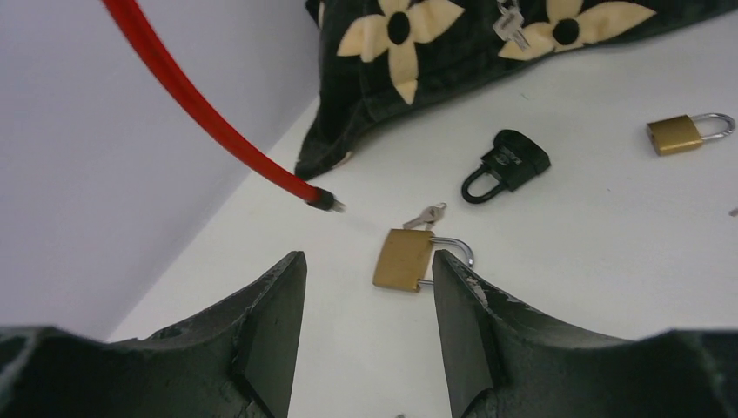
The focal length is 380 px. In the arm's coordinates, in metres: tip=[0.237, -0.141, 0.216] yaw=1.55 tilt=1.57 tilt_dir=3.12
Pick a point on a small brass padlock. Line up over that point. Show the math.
Small brass padlock: at (674, 135)
Spot straight below the gripper: (501, 384)
Gap right in the picture ≈ 0.196 m
Gap up in the picture ≈ 0.181 m
Picture right, in the arm's axes = (cos(yaw), sin(yaw)) = (cos(1.55), sin(1.55)) = (0.021, 1.000)
Picture up, in the arm's axes = (-sin(yaw), cos(yaw)) = (-1.000, 0.021)
Move = gap right × picture right + gap up × picture up = 0.196 × (0.021, 1.000) + 0.181 × (-1.000, 0.021) = (-0.177, 0.200) m
New position = tip + move = (0.237, -0.141) + (-0.177, 0.200) = (0.060, 0.059) m
Length of the move = √((-0.177)² + 0.200²) = 0.267 m
Lined up before moving (within 0.02 m)? 0.267 ≥ 0.02, so no
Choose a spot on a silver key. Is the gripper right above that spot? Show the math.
Silver key: at (432, 213)
Spot straight below the gripper: (501, 384)
Gap right in the picture ≈ -0.037 m
Gap up in the picture ≈ 0.182 m
Picture right, in the arm's axes = (cos(yaw), sin(yaw)) = (cos(1.55), sin(1.55)) = (0.021, 1.000)
Picture up, in the arm's axes = (-sin(yaw), cos(yaw)) = (-1.000, 0.021)
Move = gap right × picture right + gap up × picture up = -0.037 × (0.021, 1.000) + 0.182 × (-1.000, 0.021) = (-0.183, -0.033) m
New position = tip + move = (0.237, -0.141) + (-0.183, -0.033) = (0.054, -0.174) m
Length of the move = √((-0.183)² + (-0.033)²) = 0.186 m
Lined up (within 0.02 m)? 0.186 ≥ 0.02, so no
